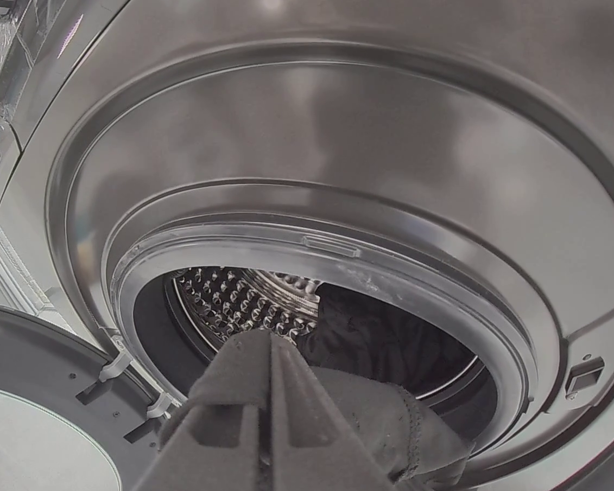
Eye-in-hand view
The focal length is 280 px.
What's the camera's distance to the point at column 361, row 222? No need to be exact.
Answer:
0.11m or so.
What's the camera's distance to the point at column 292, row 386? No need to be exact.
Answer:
0.07m or so.
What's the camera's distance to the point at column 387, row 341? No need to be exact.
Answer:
0.37m or so.
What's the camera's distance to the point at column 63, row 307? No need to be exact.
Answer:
0.26m or so.
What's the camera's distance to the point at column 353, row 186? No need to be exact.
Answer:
0.10m or so.
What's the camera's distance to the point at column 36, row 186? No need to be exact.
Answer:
0.15m or so.
